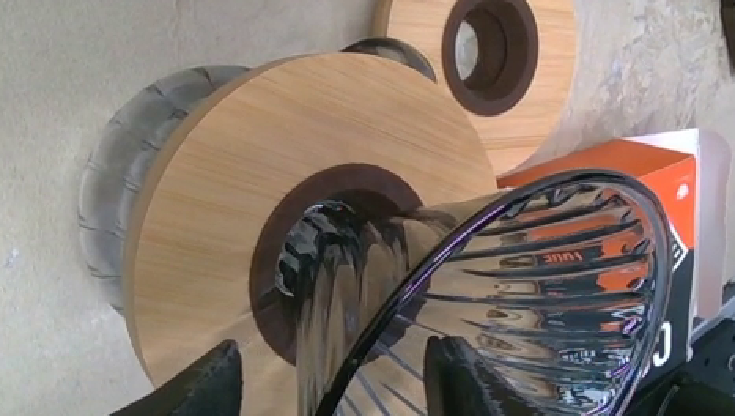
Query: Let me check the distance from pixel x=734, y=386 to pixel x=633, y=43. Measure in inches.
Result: Roughly 12.3in.
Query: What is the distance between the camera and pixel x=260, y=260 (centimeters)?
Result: Roughly 17.8cm.
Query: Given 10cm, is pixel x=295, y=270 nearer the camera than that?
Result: No.
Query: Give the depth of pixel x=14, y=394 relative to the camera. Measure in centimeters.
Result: Roughly 24.8cm.
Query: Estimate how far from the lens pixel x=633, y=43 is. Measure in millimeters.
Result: Roughly 418mm.
